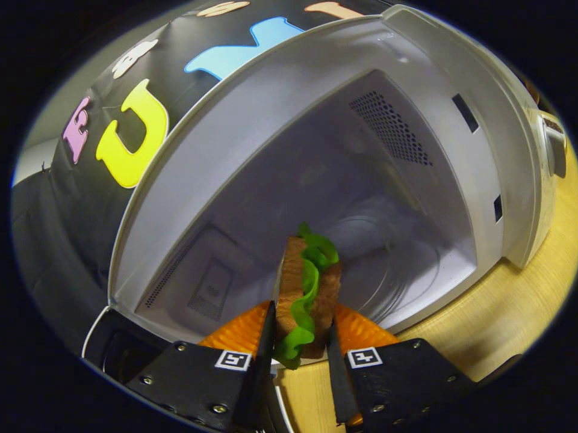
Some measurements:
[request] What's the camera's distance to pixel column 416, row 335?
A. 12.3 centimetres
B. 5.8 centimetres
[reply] A
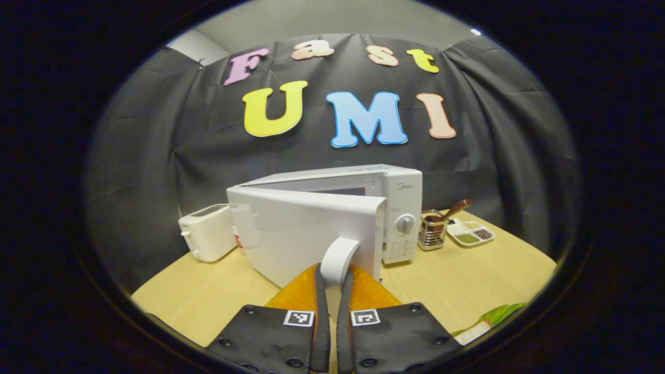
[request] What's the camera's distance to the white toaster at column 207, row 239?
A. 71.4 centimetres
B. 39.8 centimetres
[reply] B
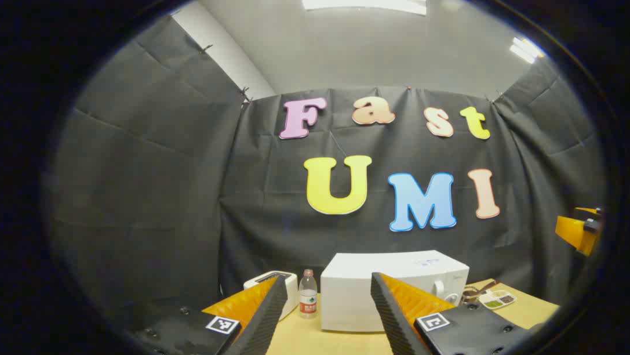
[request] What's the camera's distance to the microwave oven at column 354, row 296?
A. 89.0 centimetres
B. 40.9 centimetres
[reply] B
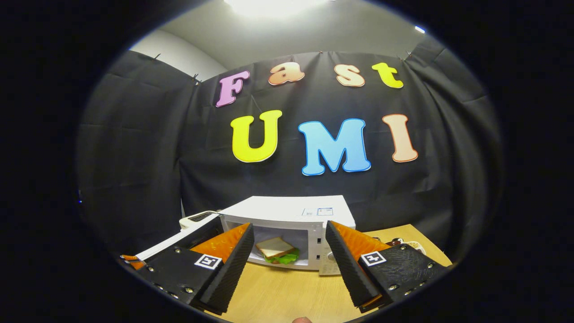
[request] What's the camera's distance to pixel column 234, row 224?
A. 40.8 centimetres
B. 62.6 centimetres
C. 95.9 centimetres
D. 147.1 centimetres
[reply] A
